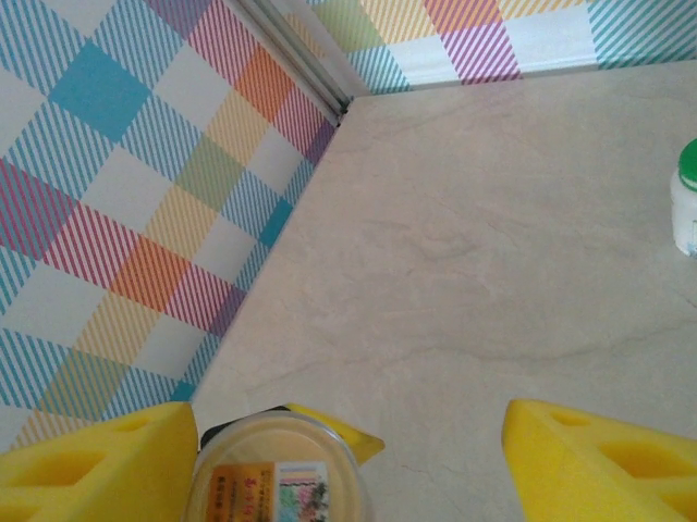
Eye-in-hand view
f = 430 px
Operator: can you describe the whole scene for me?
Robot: a pale marbled surface is seen from above, with colourful checked patterns along the left side and the top. two yellow gripper fingers reach in from the bottom, with a round container with a colourful label by the left one. part of a white bottle with a green cap shows at the right edge.
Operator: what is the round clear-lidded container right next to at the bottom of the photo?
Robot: the left yellow gripper finger
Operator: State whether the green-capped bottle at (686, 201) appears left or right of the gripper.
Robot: Right
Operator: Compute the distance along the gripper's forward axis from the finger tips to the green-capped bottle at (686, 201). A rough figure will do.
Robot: Approx. 21 cm
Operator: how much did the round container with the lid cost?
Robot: i can't tell what it cost from the photo.
